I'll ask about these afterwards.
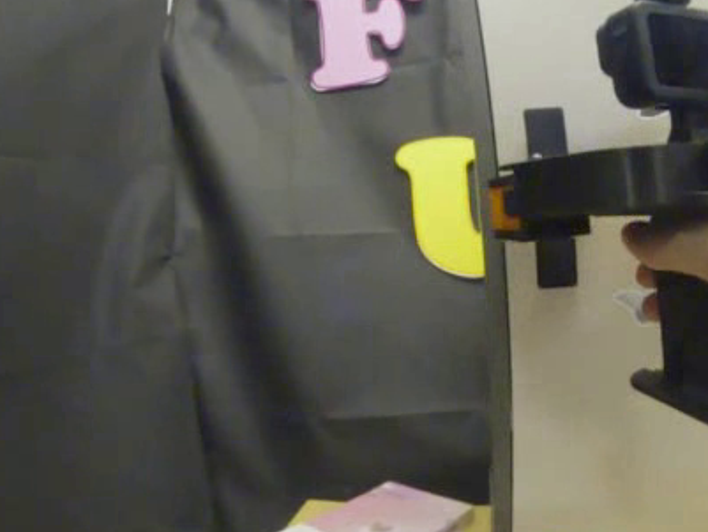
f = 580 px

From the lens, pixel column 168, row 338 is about 48 inches away.
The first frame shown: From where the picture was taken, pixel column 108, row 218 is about 44 inches away.
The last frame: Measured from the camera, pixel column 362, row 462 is 47 inches away.
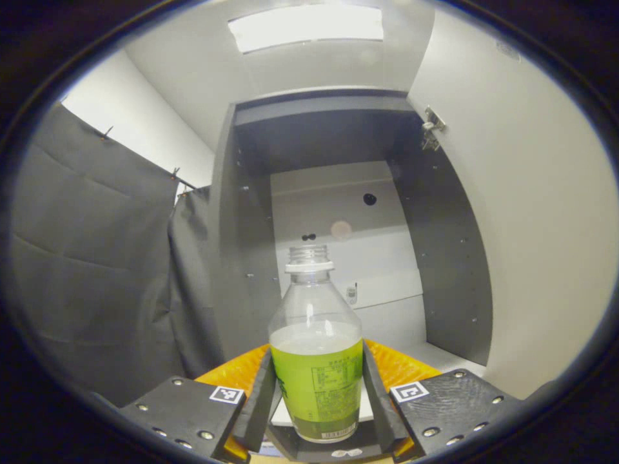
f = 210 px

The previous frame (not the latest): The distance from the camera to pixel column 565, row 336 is 18 inches.
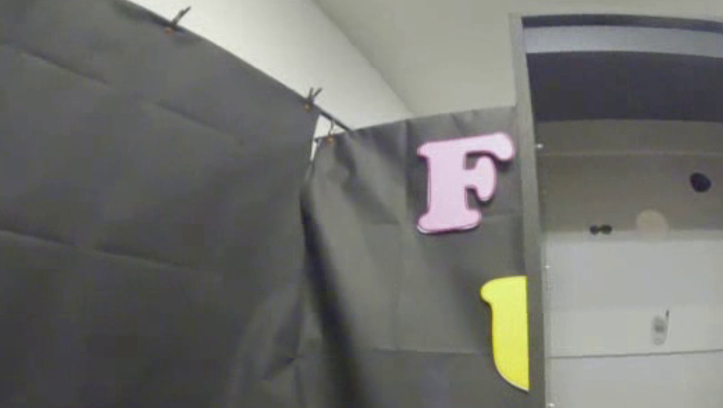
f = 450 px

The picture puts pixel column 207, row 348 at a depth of 39 inches.
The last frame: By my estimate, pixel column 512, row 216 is 47 inches from the camera.
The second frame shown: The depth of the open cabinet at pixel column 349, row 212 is 20 inches.
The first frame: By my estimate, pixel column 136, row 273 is 46 inches from the camera.
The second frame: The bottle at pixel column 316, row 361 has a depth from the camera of 4 inches.
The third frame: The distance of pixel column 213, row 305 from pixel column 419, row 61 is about 100 inches.
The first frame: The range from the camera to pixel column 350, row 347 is 48 inches.
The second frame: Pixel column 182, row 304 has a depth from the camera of 32 inches.
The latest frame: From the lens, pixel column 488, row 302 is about 43 inches away.
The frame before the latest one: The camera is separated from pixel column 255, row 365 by 4 inches.
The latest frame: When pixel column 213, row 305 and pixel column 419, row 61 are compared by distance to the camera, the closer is pixel column 213, row 305.
